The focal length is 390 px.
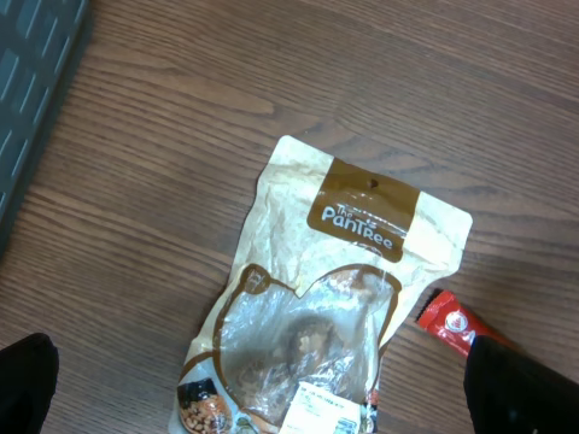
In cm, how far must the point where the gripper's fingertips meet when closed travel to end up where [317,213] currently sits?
18.7

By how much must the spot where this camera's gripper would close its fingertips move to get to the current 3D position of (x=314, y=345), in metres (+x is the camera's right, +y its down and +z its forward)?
(0.025, 0.053, 0.173)

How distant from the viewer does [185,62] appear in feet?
0.984

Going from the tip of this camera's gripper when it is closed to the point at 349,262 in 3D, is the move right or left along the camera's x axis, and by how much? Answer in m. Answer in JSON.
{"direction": "right", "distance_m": 0.049}

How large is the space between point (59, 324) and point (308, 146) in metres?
0.227

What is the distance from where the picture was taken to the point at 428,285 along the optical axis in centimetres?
30.8

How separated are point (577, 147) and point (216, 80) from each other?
0.294 metres

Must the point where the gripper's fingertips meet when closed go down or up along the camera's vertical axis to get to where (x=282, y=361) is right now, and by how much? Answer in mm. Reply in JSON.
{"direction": "down", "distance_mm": 63}

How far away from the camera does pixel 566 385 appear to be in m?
0.073

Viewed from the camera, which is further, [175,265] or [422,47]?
[422,47]

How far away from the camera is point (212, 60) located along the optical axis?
0.994 ft

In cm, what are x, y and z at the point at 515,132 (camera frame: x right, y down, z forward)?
(18.0, -6.8, 32.9)

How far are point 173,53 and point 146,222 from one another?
0.134 metres

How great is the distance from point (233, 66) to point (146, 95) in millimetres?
71

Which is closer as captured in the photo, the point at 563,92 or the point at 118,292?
the point at 118,292

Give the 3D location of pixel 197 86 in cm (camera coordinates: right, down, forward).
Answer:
(-7.2, -10.2, 29.9)

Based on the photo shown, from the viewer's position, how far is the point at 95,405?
26.9 cm

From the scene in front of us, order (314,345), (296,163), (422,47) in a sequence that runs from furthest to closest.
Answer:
(422,47), (296,163), (314,345)

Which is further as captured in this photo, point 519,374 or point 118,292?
point 118,292

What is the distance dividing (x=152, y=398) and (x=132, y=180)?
0.527 ft

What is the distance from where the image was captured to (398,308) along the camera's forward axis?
0.963 ft

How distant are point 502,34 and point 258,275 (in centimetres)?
28.1

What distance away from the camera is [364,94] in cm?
31.6

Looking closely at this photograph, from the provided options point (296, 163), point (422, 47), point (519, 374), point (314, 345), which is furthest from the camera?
point (422, 47)

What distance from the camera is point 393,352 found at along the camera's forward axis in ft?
0.983

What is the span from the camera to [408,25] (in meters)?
0.326

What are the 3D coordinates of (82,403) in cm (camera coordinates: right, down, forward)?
(-14.9, 13.4, 26.8)
